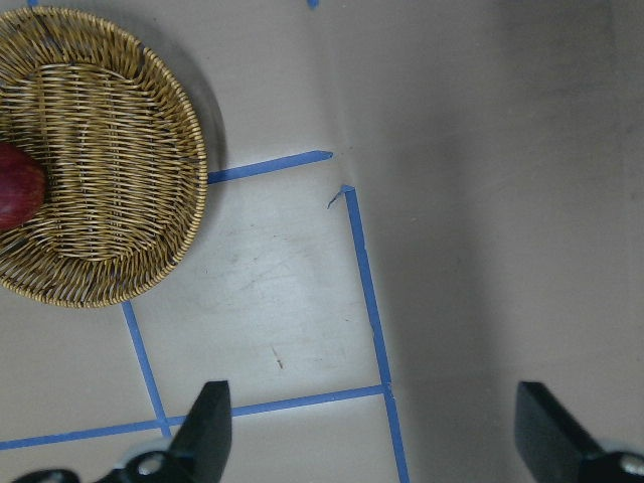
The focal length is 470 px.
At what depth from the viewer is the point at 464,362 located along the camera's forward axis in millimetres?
447

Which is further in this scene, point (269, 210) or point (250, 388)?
point (250, 388)

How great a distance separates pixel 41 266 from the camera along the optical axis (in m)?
0.426

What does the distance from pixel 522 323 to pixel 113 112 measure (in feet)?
1.366

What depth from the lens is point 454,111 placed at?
396mm

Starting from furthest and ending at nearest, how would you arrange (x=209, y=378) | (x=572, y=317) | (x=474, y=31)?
(x=209, y=378)
(x=572, y=317)
(x=474, y=31)

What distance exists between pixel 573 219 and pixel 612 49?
5.63 inches

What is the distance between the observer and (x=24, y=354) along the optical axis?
467 millimetres

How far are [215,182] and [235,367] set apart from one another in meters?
0.182

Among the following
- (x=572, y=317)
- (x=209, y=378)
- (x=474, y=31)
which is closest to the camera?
(x=474, y=31)

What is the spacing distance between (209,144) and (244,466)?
0.329m

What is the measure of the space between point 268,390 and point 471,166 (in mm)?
288

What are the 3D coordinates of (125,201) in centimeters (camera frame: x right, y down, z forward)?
(-18.2, -3.5, 42.1)

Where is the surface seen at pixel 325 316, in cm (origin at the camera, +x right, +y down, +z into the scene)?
(-0.1, 7.2, 44.3)

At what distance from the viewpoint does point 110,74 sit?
0.397m

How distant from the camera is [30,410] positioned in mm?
481

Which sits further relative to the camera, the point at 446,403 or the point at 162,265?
the point at 446,403

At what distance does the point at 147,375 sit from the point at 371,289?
0.241 metres

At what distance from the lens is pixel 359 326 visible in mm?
443

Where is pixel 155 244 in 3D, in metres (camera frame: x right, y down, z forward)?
(-0.156, 0.003, 0.425)

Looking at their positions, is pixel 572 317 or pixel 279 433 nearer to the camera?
pixel 572 317

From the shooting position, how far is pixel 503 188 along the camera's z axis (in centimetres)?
40.9

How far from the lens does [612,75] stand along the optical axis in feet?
1.262
